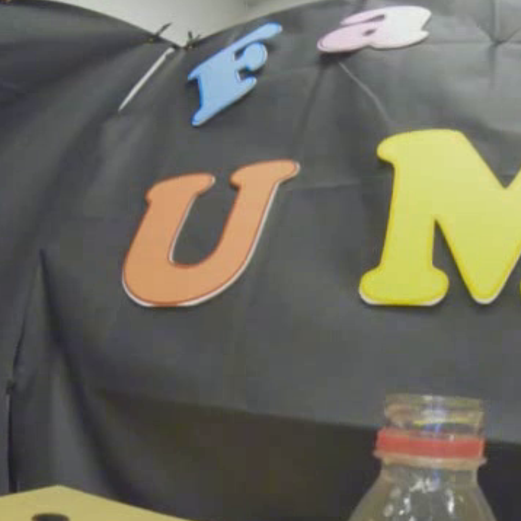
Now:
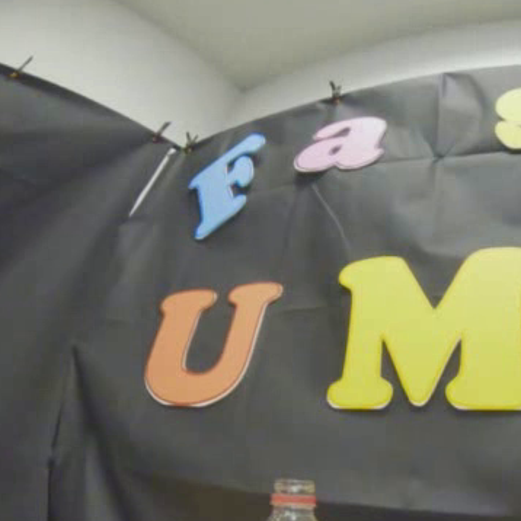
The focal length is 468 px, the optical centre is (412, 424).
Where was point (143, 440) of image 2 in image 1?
[117, 351]
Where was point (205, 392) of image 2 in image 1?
[197, 287]
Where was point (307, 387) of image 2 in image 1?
[332, 278]
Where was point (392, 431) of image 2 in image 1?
[446, 335]
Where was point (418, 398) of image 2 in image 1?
[483, 293]
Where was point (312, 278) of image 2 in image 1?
[340, 155]
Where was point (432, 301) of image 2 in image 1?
[502, 180]
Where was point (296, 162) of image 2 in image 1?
[320, 44]
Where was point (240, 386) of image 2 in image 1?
[242, 278]
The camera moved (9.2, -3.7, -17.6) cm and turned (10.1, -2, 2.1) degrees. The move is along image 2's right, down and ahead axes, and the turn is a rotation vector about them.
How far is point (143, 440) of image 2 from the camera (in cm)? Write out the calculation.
Same point in image 1: (117, 351)
Lens distortion: too large to triangulate
Depth by eye ≈ 88.3 cm
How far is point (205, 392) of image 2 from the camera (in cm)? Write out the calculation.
Same point in image 1: (197, 287)
Lens distortion: too large to triangulate
Depth by eye ≈ 87.7 cm
